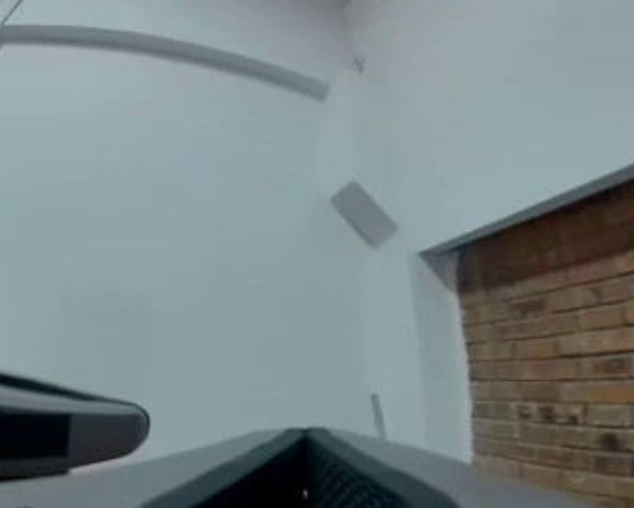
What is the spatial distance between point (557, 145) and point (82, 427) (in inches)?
32.12

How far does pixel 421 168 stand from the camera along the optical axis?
87.2 cm

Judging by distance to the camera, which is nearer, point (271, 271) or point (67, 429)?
point (67, 429)

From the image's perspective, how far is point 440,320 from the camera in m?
0.860

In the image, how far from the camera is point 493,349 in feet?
2.512

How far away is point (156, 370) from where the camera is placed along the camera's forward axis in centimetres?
60.0

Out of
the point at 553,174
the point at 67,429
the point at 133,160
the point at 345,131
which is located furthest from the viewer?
the point at 345,131

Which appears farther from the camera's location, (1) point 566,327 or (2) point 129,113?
(2) point 129,113

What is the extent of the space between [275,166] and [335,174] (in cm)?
19.5

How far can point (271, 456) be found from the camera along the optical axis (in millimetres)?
77

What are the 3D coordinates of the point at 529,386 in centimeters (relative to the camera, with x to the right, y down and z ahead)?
(57.6, 34.5, 64.4)

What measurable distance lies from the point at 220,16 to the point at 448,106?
87.2cm

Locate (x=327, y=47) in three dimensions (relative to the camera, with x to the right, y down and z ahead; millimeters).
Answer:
(49, -877, 1120)

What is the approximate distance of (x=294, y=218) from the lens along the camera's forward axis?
0.894 metres

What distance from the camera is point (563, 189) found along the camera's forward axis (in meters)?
0.516

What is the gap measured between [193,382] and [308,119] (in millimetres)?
941

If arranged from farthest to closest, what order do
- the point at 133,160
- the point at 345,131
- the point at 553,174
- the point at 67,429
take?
the point at 345,131 → the point at 133,160 → the point at 553,174 → the point at 67,429

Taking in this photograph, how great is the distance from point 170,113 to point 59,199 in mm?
407

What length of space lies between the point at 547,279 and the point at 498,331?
0.205m

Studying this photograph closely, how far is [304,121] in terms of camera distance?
1030 millimetres

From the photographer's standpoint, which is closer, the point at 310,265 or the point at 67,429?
the point at 67,429

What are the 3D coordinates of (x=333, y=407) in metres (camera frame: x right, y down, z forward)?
(0.049, 0.440, 0.774)

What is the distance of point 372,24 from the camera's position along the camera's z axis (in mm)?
1114
